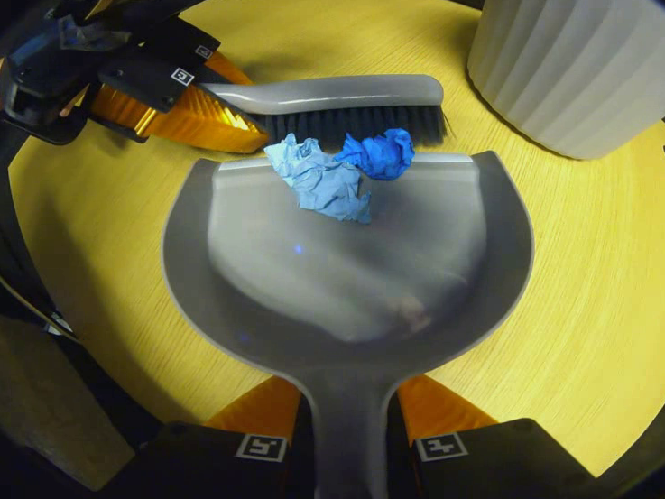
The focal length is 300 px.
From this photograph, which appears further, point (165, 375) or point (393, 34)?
point (393, 34)

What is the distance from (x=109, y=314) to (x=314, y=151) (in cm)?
24.1

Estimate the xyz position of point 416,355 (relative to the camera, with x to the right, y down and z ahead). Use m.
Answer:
(0.040, 0.059, 0.128)

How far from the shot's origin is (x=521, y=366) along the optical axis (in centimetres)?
15.5

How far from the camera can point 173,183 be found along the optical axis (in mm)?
225

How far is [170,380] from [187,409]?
0.096 ft

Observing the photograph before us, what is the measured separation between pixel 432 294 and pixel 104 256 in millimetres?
287

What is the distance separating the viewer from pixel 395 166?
0.572 ft

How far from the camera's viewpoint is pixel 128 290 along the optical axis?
204mm

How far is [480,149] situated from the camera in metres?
0.20

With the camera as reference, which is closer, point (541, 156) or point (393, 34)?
point (541, 156)

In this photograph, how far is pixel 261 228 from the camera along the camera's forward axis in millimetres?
184

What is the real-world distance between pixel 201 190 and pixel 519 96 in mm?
249

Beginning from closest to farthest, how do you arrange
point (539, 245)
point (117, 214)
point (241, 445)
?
point (241, 445) < point (539, 245) < point (117, 214)

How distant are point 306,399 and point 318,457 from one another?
1.43 inches

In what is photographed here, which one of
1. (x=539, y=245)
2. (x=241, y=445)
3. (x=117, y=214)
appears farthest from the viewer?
(x=117, y=214)

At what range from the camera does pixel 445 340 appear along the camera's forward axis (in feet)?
0.43

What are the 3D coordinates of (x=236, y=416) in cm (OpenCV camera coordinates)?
(-3.7, 7.2, 8.9)

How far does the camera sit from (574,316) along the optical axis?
15.7cm

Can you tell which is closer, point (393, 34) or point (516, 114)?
point (516, 114)

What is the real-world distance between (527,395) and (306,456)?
174mm

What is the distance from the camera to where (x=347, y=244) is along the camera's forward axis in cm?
17.8

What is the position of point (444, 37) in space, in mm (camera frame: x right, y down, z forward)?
(140, -307, 253)
